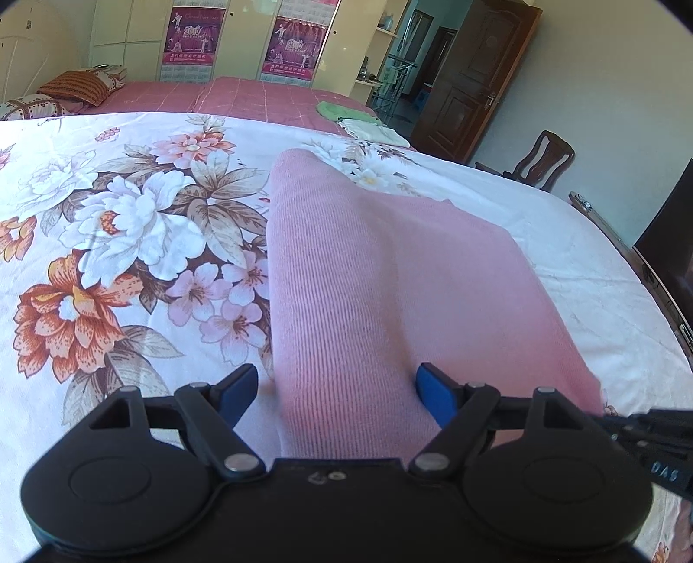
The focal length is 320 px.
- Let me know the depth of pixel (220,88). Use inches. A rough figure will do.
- 50 in.
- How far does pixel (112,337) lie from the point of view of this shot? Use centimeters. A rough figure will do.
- 15 cm.
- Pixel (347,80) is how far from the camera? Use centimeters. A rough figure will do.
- 212 cm.
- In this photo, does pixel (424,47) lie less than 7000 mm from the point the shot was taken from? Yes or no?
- Yes.
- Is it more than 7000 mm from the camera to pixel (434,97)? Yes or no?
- No.
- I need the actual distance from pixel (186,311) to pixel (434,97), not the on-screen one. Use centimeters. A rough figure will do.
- 363 cm.
